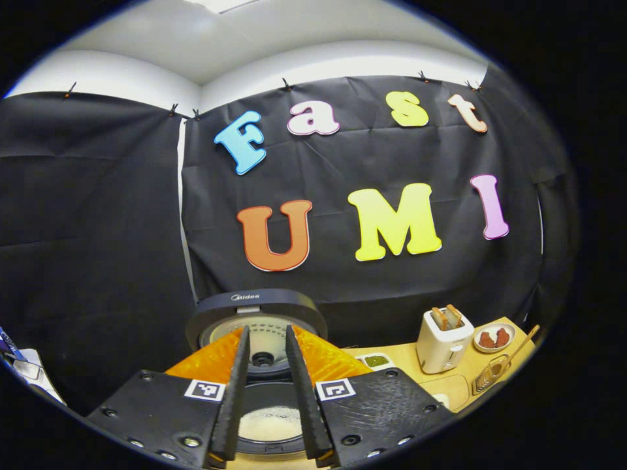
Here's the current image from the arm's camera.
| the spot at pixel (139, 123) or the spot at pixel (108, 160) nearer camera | The spot at pixel (108, 160). |
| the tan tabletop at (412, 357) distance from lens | 457 mm. |
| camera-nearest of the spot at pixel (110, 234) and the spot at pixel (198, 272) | The spot at pixel (110, 234). |
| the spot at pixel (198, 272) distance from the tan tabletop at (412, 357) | 954 mm. |
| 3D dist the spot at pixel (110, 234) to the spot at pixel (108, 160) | 350 mm. |
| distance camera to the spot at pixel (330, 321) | 705 mm. |
